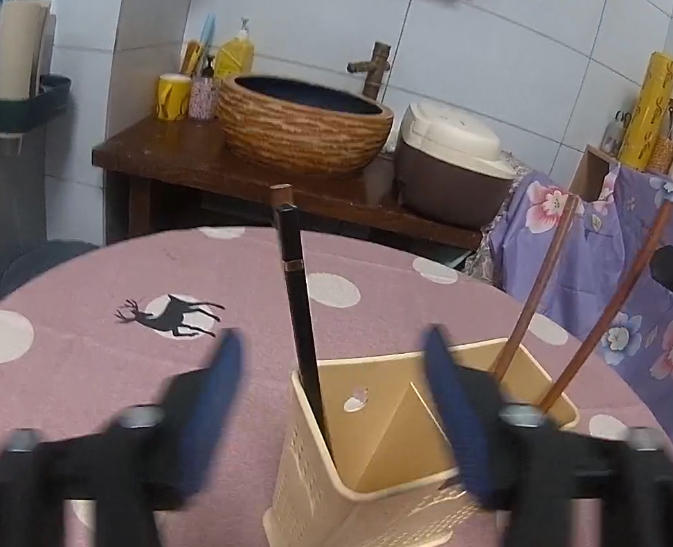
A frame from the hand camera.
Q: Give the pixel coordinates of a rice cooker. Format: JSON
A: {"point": [453, 163]}
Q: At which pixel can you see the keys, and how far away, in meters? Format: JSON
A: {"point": null, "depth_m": null}
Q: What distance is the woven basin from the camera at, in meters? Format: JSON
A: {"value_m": 0.725}
